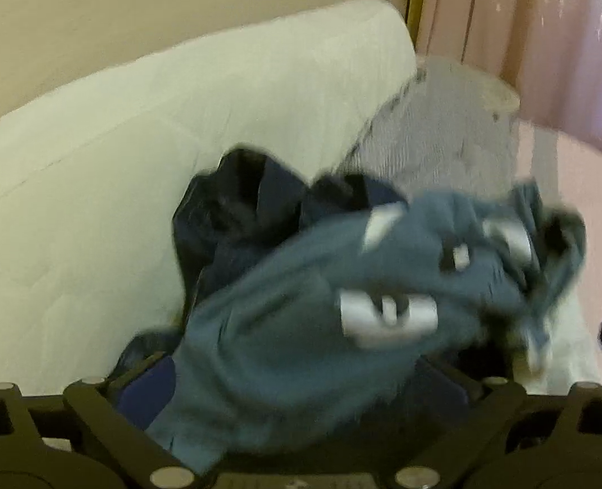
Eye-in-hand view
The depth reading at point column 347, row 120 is 644 millimeters.
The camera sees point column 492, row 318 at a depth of 223 millimeters.
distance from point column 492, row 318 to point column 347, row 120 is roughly 485 millimeters
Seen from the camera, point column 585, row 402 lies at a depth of 73 millimeters.
